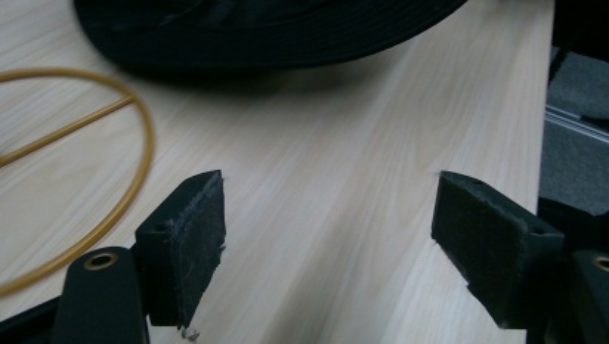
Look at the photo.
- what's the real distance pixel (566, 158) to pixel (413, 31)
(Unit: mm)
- 1266 mm
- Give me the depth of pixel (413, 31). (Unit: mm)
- 169 mm
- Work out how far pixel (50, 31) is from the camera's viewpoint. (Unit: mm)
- 252 mm
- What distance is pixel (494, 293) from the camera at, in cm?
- 7.5 cm
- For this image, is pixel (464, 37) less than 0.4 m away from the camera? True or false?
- true
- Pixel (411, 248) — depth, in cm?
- 17.1 cm
